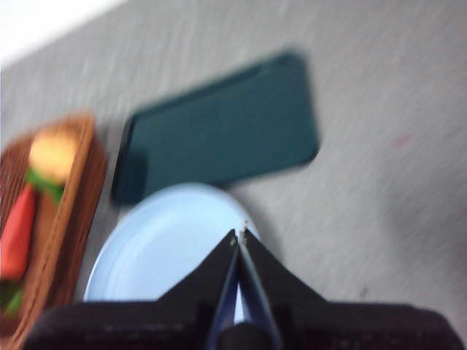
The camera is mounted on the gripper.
Tell me whether the carrot near (16, 230) sits left of the fingers. Answer: Yes
left or right for the blue plate near (161, 249) Answer: left
remaining end effector advance to the carrot near (16, 230), in mm? Digits only. Answer: 282
Camera-to-blue plate near (161, 249) range, in mm? Digits only. Answer: 353
